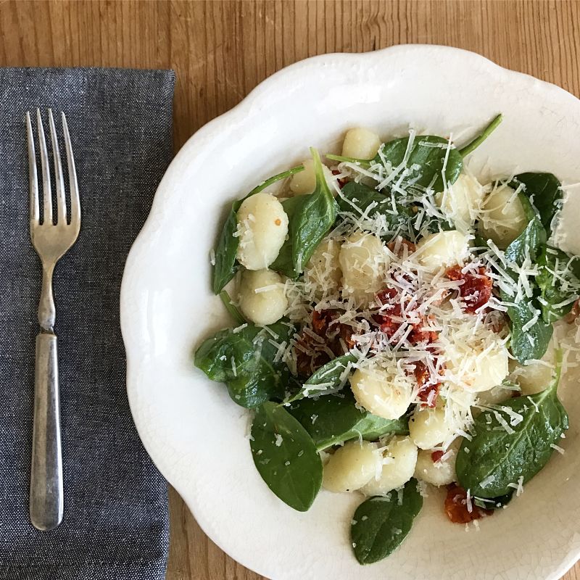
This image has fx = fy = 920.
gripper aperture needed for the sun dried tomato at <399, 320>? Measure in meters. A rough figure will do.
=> 0.02m.
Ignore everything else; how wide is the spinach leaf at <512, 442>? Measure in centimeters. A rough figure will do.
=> 4cm.
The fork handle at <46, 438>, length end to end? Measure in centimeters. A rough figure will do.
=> 9cm.
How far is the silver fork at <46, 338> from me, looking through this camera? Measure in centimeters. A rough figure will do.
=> 44cm.
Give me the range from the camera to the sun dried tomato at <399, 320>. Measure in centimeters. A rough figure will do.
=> 39cm.
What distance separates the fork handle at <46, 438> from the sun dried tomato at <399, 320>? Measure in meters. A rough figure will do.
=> 0.18m.
